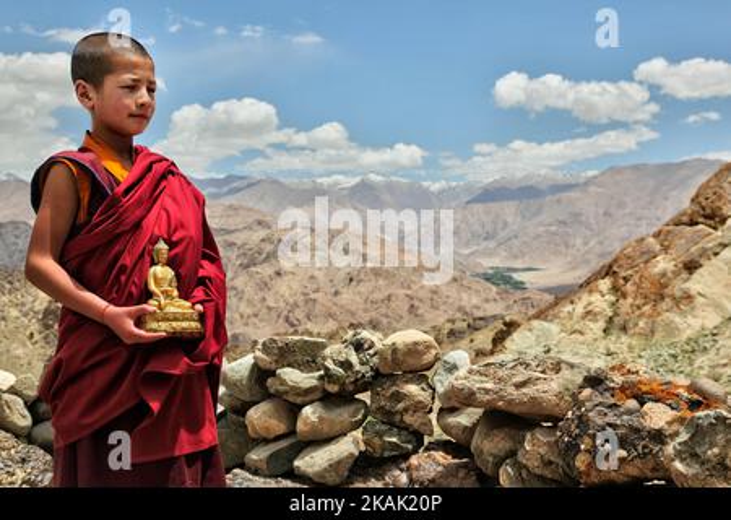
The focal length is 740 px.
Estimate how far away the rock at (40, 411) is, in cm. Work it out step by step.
Opposite edges: (36, 400), (44, 421)
Physical span ~ 23.3 cm
Apparent span = sqrt((44 - 36)**2 + (421 - 400)**2) = 22 px
Distance = focal length * physical span / apparent span = 740 * 23.3 / 22 = 783.7 cm
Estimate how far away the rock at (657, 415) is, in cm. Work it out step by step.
Opposite edges: (641, 415), (679, 415)
Physical span ~ 27.4 cm
Apparent span = 679 - 641 = 38 px
Distance = focal length * physical span / apparent span = 740 * 27.4 / 38 = 533.6 cm
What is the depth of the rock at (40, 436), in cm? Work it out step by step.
Opposite edges: (49, 420), (49, 453)
Physical span ~ 33.7 cm
Apparent span = 453 - 420 = 33 px
Distance = focal length * physical span / apparent span = 740 * 33.7 / 33 = 755.7 cm
